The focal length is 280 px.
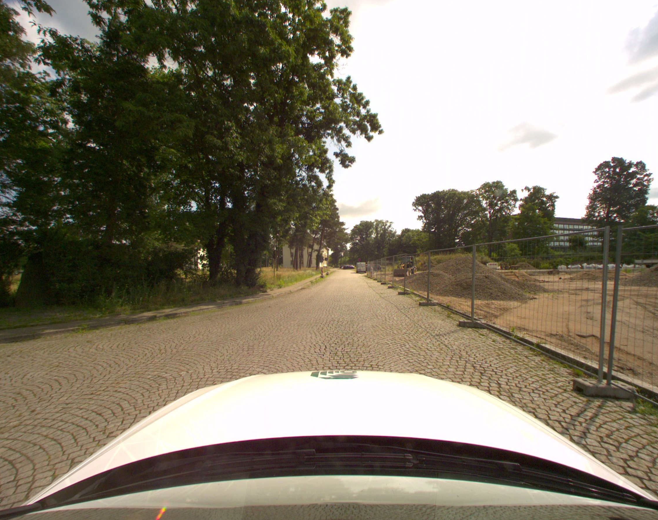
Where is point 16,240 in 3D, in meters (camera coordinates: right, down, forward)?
(-12.28, -0.76, 11.13)

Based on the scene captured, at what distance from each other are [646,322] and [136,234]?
20928 mm

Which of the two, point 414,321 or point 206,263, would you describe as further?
point 206,263

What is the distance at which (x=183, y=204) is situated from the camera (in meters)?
17.0

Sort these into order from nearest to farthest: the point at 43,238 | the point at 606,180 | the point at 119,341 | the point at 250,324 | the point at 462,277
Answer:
the point at 119,341 < the point at 250,324 < the point at 43,238 < the point at 462,277 < the point at 606,180

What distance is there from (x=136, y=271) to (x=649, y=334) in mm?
17945

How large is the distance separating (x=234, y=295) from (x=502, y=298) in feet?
43.8

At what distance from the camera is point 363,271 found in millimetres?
53382

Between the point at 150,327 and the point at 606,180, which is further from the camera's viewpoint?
the point at 606,180

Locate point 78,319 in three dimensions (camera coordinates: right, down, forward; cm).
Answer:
(-795, 187, 895)

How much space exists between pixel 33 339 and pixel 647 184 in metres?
85.5

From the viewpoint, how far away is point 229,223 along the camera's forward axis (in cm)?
1783

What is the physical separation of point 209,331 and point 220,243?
12610 mm

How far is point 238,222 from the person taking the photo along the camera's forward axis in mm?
15966

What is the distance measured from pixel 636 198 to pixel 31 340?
8334cm

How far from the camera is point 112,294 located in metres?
12.4

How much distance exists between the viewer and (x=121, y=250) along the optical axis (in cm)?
1266

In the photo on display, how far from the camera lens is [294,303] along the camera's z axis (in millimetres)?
11438

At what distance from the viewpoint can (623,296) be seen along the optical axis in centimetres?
1351

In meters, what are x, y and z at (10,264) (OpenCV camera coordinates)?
(-13.00, 0.19, 11.57)

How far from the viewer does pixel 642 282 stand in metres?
19.1

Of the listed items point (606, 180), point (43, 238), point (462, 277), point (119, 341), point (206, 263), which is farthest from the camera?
point (606, 180)
